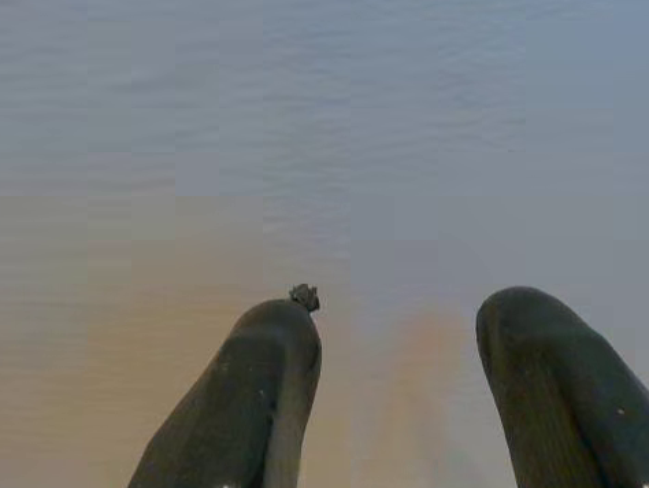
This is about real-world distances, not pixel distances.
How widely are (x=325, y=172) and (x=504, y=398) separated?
0.193ft

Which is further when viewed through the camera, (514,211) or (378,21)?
(514,211)

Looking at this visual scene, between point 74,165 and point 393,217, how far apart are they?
0.066 m

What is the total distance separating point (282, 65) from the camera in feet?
0.359

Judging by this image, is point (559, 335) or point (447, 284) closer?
point (559, 335)

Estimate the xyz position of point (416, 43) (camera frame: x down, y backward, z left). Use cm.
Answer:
(-4.0, -11.2, -1.9)

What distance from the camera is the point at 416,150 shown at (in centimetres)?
12.0

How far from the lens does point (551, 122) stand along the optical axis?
0.404ft

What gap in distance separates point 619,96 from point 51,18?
0.117m

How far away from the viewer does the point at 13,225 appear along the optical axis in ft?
0.371

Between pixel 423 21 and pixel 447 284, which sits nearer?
pixel 423 21

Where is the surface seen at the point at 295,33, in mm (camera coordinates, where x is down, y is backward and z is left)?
(-40, -107, 5)

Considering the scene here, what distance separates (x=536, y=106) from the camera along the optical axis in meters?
0.121

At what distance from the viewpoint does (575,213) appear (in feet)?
0.448

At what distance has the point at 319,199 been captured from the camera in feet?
0.395

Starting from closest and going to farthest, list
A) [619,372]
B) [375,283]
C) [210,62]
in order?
[619,372], [210,62], [375,283]

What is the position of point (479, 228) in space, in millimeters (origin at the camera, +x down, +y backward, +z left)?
(-4, -131, -37)

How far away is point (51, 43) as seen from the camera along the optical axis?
10.1 centimetres

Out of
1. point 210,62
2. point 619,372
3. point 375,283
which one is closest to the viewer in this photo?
point 619,372

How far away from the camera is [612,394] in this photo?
63 mm

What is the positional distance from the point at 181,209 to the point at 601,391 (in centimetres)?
8.7

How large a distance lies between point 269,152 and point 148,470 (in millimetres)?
70
